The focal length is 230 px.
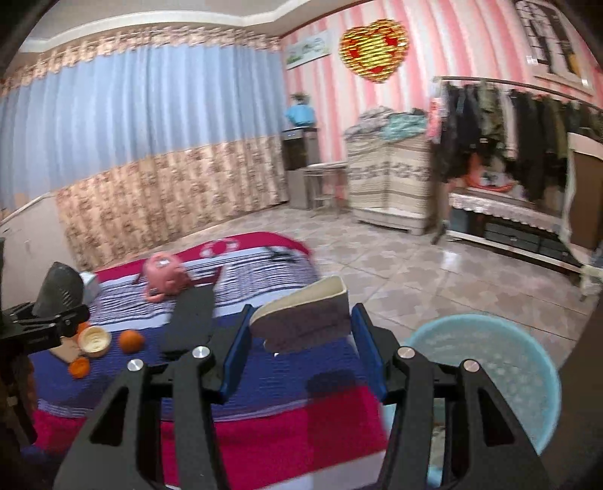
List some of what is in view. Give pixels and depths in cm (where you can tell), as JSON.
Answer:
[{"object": "black flat strip", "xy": [192, 320], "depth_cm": 30.0}, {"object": "tiled floor", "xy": [415, 271], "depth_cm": 130.8}, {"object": "teal basket", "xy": [518, 372]}, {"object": "clothes rack", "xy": [509, 124]}, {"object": "flat cream-and-brown pack", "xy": [305, 320], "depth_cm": 11.2}, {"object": "pink round toy", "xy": [166, 277], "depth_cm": 36.4}]

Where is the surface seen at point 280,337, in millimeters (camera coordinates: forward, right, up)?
(116, -11, -48)

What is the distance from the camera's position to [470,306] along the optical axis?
926 mm

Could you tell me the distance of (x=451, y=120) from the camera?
3.874 ft

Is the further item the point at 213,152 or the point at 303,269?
the point at 213,152

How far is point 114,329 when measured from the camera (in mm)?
293

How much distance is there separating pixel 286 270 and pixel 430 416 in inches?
15.27

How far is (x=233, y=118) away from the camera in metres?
2.376

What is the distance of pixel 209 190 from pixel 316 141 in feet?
4.659

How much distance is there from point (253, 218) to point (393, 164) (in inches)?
67.61

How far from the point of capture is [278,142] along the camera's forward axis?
9.317 feet

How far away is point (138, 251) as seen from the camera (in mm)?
2026

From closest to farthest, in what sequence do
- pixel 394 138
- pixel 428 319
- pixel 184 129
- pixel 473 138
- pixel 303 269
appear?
pixel 303 269 < pixel 428 319 < pixel 473 138 < pixel 394 138 < pixel 184 129

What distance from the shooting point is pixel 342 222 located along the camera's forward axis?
2291mm

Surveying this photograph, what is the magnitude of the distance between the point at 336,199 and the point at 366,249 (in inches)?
44.67

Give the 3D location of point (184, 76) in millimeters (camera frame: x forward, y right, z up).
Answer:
(1805, -1304, 1896)

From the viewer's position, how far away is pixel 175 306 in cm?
33.3

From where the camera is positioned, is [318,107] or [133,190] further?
[318,107]
